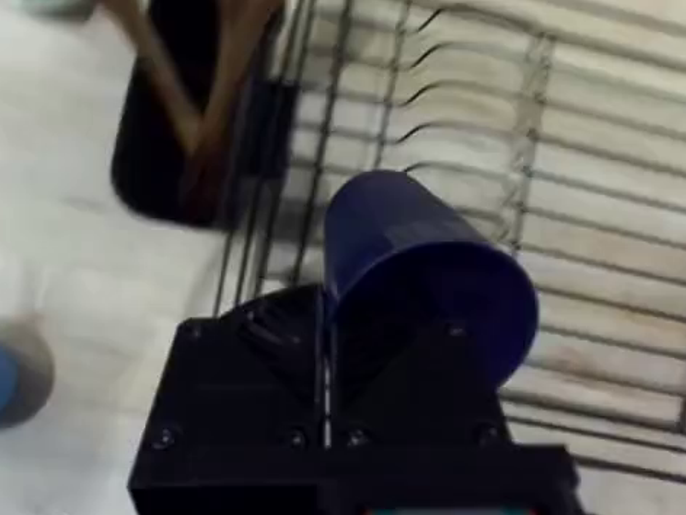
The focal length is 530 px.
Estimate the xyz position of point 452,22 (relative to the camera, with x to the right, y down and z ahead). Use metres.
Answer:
(0.082, -0.176, 0.399)

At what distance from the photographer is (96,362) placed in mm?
355

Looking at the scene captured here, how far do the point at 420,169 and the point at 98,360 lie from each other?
10.35 inches

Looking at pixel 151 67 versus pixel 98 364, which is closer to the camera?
pixel 151 67

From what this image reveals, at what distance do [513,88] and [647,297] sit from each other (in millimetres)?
189

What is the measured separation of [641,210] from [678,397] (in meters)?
0.145

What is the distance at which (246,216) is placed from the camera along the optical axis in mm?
370

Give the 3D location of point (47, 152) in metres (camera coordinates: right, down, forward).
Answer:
(-0.202, -0.072, 0.353)

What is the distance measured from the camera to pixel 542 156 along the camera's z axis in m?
0.407

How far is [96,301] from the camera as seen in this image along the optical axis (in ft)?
1.168

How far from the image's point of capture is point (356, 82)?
38.7 cm

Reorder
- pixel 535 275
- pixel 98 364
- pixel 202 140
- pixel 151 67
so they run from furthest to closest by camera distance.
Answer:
pixel 535 275, pixel 98 364, pixel 202 140, pixel 151 67

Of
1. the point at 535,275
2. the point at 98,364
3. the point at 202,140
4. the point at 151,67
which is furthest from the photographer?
the point at 535,275

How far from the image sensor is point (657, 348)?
1.359 feet

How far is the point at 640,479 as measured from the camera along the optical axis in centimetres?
41.3

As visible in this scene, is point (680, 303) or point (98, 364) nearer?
point (98, 364)

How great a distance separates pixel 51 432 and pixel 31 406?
2.2cm

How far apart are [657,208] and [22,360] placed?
0.475m

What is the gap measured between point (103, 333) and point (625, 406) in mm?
384

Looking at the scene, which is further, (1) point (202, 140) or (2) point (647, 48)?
(2) point (647, 48)

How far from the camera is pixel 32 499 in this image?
1.142ft

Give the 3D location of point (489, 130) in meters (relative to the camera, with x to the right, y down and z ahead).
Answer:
(0.109, -0.095, 0.401)

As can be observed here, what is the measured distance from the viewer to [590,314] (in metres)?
0.408
